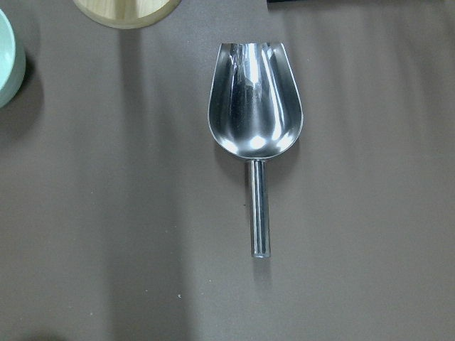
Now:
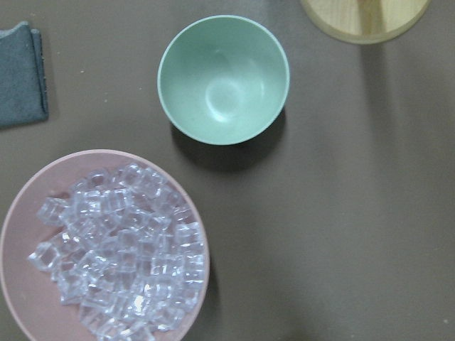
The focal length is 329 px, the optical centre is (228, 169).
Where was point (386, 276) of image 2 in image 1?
[127, 254]
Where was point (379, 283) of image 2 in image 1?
[120, 261]
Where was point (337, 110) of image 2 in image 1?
[92, 91]
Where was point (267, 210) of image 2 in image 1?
[17, 189]
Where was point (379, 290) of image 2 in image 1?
[120, 268]
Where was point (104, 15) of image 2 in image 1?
out of view
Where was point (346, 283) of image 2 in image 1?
[89, 261]
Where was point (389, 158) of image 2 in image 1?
[138, 139]
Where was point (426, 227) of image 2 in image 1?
[168, 205]
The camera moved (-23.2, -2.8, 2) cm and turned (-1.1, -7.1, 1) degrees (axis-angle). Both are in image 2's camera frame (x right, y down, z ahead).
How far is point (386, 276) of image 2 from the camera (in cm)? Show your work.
In image 1: (127, 254)
Lens distortion: small
Corrected for the turn = (127, 254) rotated by (1.1, 7.1, -1) degrees = (172, 246)
Disparity in x = 172 - 386 = -214 px
Pixels from centre = 172 - 228 = -56 px
Depth = (focal length * move right - pixels from centre * move ahead) / disparity = (329 * (-23.2) - (-56) * 2) / (-214) = (-7632.8 - (-112)) / (-214) = -7520.8 / (-214) = 35.1 cm
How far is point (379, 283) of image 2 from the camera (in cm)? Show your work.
In image 1: (120, 261)
Lens distortion: small
Corrected for the turn = (120, 261) rotated by (1.1, 7.1, -1) degrees = (166, 253)
Disparity in x = 166 - 379 = -213 px
Pixels from centre = 166 - 228 = -62 px
Depth = (focal length * move right - pixels from centre * move ahead) / disparity = (329 * (-23.2) - (-62) * 2) / (-213) = (-7632.8 - (-124)) / (-213) = -7508.8 / (-213) = 35.3 cm
